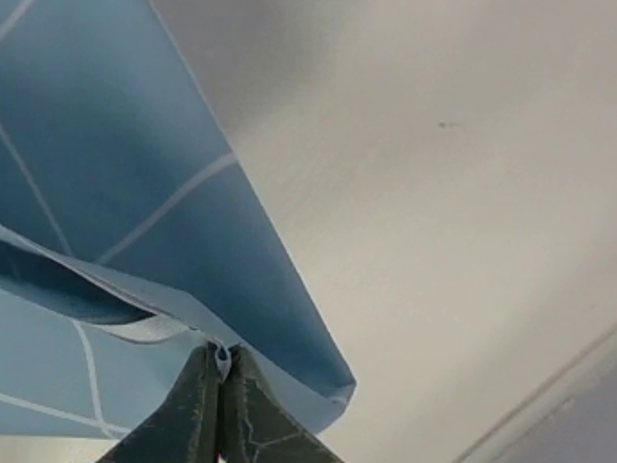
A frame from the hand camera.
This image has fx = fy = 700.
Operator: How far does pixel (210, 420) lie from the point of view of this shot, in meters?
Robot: 0.099 m.
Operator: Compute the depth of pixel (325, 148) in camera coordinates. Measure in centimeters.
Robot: 30.1 cm from the camera.
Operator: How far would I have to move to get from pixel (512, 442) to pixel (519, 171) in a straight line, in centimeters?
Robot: Around 24.2 cm.
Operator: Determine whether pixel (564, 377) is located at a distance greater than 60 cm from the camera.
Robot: No.
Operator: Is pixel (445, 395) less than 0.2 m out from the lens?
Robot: No.
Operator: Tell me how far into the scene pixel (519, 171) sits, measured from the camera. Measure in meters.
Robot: Maybe 0.318 m.
